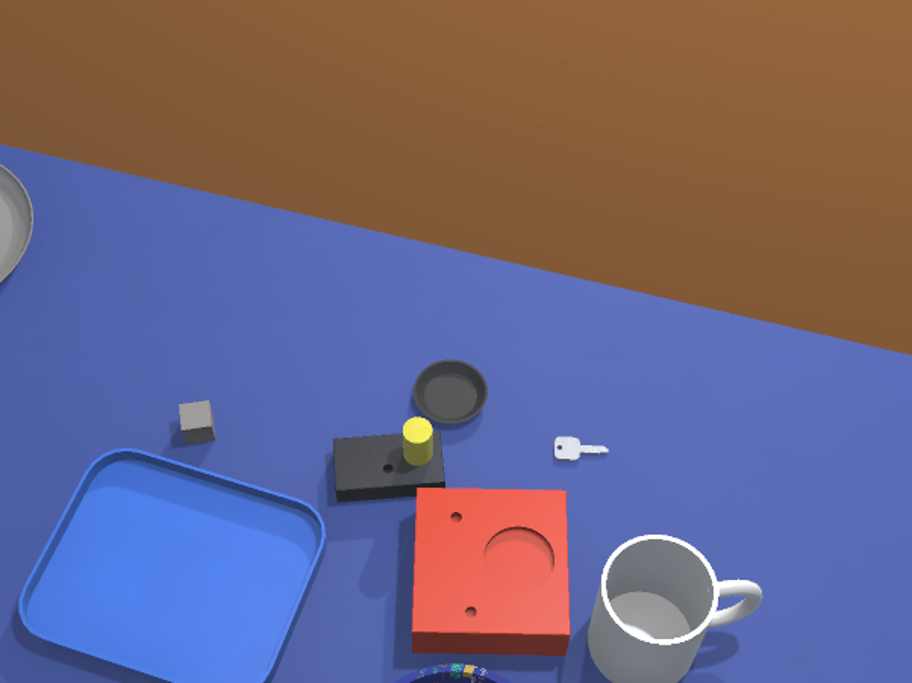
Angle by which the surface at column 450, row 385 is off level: 0 degrees
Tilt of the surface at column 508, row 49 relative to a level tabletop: 90 degrees
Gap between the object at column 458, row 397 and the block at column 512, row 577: 68 millimeters
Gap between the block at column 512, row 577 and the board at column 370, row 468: 12 millimeters
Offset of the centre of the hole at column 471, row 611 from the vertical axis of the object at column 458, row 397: 186 millimeters
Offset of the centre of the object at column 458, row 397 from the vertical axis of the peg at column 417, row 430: 62 millimeters
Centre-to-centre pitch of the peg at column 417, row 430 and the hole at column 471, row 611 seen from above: 133 millimeters
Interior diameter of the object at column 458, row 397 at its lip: 52 millimeters
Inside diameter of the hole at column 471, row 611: 8 millimeters
